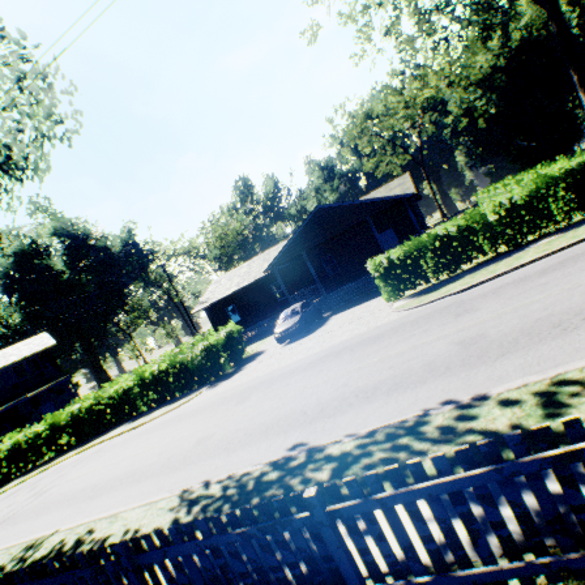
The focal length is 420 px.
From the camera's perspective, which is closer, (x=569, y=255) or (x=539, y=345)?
(x=539, y=345)

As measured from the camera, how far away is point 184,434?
1425 centimetres

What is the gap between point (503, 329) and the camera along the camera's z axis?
30.1 feet

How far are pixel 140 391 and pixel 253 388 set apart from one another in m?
11.6

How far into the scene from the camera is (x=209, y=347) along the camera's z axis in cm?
2360

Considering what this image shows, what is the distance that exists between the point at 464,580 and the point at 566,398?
3.07 m

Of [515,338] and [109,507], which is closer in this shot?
[515,338]

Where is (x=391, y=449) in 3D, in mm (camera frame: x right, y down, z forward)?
(1480, 2376, 6272)

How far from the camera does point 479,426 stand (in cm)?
573

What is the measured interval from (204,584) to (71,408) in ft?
79.2

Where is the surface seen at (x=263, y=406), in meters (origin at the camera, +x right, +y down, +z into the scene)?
(-0.90, 3.51, 12.72)

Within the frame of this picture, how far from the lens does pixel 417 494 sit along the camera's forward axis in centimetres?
337

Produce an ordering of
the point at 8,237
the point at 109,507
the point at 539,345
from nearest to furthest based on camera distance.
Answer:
the point at 539,345 → the point at 109,507 → the point at 8,237

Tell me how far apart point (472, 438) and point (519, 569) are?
242 cm

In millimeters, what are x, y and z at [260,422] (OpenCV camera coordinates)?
(-872, 3541, 11277)

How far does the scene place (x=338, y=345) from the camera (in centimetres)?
1593

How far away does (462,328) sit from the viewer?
10.6 meters

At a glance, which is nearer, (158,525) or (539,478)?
(539,478)

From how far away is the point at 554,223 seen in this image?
16611 millimetres

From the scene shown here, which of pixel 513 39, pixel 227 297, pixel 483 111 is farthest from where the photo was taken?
pixel 483 111

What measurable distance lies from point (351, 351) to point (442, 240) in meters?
7.40

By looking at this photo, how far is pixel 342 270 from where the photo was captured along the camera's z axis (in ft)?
110

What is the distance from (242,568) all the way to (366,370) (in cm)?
747
